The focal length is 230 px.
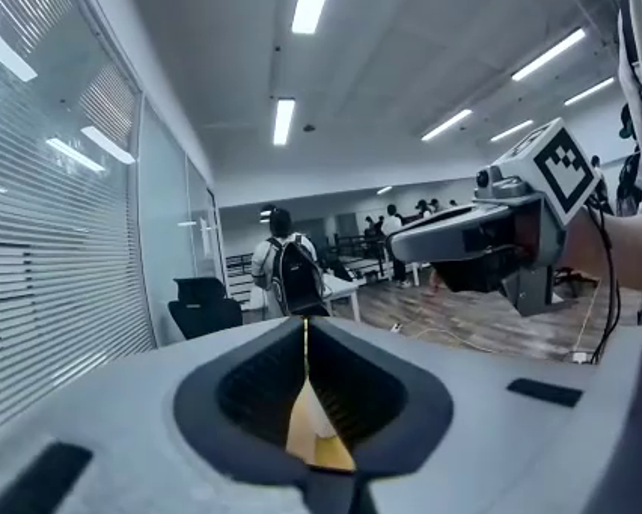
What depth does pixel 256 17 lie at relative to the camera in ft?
4.936

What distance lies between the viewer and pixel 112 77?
0.654m

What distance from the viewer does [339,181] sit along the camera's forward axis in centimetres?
469.4

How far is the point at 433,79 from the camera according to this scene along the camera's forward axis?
305.4 centimetres

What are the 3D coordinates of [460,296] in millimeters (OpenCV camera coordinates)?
(2077, 648, 3216)

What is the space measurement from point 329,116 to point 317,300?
3.850 metres

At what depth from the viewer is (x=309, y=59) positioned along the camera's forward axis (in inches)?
92.98

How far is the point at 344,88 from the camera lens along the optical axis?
3.141 metres

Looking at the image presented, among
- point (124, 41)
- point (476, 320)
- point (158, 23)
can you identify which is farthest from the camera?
point (476, 320)

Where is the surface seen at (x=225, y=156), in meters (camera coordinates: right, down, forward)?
(-1.902, -1.954, 3.946)

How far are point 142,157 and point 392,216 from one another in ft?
13.321

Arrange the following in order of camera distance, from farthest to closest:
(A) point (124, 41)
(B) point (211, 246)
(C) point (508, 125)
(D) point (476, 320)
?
(C) point (508, 125), (B) point (211, 246), (D) point (476, 320), (A) point (124, 41)

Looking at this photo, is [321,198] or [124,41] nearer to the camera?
[124,41]

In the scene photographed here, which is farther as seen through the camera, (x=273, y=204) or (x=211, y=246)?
(x=273, y=204)

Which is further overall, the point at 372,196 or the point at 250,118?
the point at 372,196

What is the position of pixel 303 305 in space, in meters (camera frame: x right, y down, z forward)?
(-0.124, 0.355, 1.681)

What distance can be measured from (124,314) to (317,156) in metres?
4.406

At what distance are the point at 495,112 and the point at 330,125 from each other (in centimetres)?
416.4

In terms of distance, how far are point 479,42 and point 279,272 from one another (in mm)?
4287

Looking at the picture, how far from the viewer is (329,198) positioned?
5.059 m

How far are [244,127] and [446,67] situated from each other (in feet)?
12.867

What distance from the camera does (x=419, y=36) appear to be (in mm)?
2085

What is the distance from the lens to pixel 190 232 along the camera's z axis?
7.173ft
